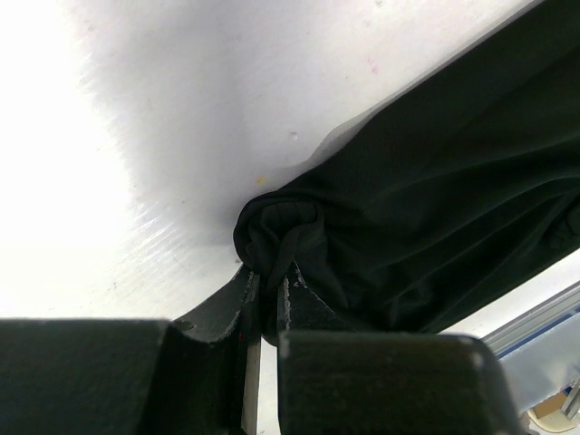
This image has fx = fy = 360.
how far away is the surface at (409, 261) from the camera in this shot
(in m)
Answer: Somewhere near 0.190 m.
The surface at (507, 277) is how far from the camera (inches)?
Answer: Estimated at 9.6 in.
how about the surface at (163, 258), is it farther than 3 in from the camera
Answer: yes
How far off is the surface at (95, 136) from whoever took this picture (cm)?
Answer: Approximately 10.7 cm.
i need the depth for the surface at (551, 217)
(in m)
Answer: The depth is 0.213 m.
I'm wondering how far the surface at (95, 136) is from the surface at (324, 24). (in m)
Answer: About 0.078 m, straight-line.
